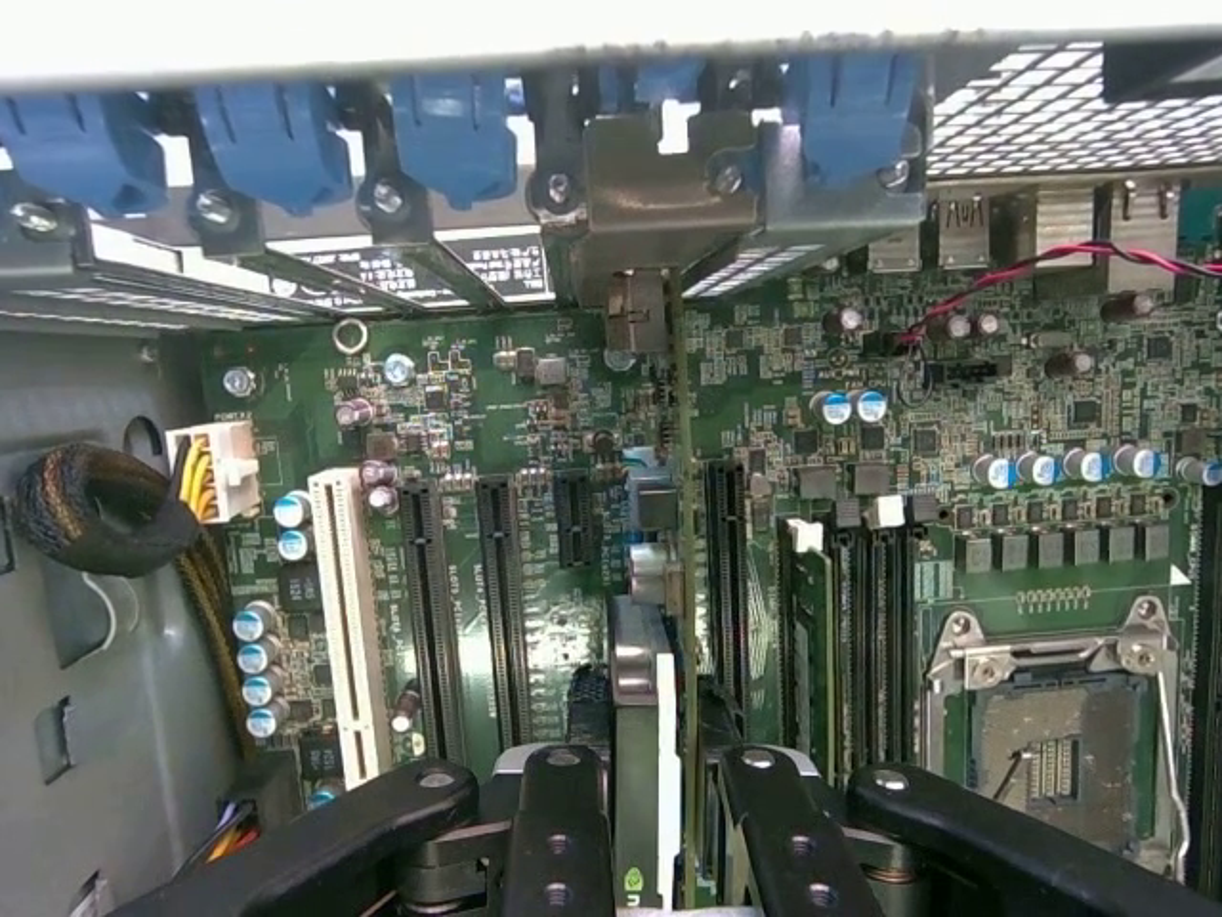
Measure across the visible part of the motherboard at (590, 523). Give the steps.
True span ≈ 26.6 cm
Opposite edges: (263, 496), (1197, 574)
Span in the image = sqrt((1197 - 263)^2 + (574 - 496)^2) = 937 px
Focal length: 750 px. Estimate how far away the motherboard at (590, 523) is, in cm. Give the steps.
Depth = focal length * true span / span in the image = 750 * 26.6 / 937 = 21.3 cm
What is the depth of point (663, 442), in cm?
20.1
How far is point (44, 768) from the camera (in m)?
0.144
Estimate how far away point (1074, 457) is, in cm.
20.7
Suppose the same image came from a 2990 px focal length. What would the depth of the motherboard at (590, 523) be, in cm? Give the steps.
Depth = focal length * true span / span in the image = 2990 * 26.6 / 937 = 84.9 cm
